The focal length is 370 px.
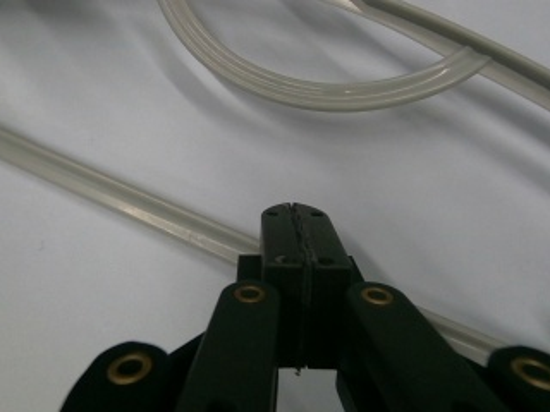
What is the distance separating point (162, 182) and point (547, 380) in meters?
0.116

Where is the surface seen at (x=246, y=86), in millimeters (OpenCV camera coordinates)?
(-11, -45, 141)

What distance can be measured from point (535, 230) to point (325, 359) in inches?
3.72

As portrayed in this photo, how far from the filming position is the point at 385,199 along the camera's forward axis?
0.132m

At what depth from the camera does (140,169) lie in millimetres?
135

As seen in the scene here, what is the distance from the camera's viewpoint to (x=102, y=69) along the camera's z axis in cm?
15.2

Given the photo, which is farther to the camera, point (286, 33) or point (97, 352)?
point (286, 33)

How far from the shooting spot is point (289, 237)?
8.4 centimetres

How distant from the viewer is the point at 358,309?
0.066 m

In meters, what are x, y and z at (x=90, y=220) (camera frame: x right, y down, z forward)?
(-0.065, 0.005, 0.128)

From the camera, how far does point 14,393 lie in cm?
10.7

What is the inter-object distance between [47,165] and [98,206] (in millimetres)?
27

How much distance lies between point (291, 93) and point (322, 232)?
0.071 meters

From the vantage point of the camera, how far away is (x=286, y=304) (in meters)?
0.075

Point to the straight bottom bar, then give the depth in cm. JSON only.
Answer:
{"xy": [64, 172], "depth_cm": 13.3}

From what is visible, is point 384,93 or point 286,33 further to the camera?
point 286,33

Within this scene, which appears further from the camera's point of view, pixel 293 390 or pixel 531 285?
pixel 531 285

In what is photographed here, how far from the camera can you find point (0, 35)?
158mm
